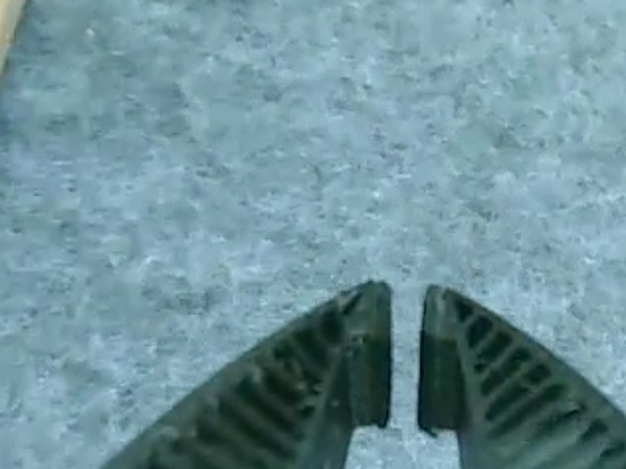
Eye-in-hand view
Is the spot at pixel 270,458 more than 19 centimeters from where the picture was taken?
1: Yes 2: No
2
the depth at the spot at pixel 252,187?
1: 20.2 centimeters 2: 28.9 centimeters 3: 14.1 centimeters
1
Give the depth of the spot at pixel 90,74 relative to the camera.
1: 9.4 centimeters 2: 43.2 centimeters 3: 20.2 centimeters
3
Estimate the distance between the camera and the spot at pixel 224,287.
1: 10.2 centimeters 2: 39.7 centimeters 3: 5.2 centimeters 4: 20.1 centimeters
4
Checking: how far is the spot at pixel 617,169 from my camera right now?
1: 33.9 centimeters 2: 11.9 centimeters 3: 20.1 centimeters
3
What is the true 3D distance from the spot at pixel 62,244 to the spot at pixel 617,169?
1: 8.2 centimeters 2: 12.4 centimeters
2
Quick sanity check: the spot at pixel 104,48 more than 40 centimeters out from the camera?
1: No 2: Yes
1
